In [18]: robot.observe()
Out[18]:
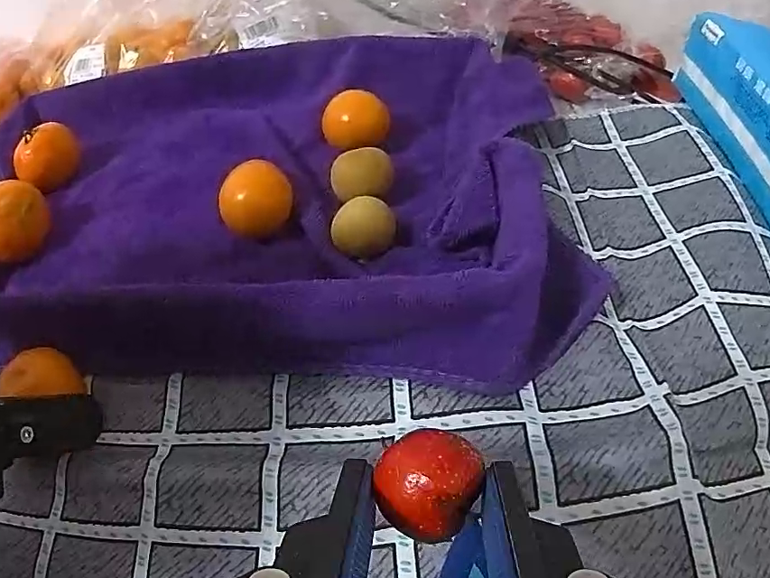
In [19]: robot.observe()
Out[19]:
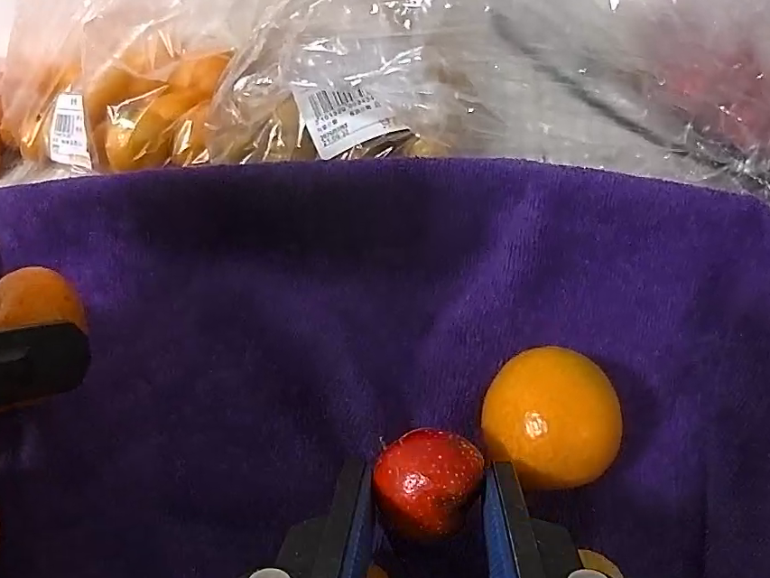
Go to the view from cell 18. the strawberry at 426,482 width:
0.021 m
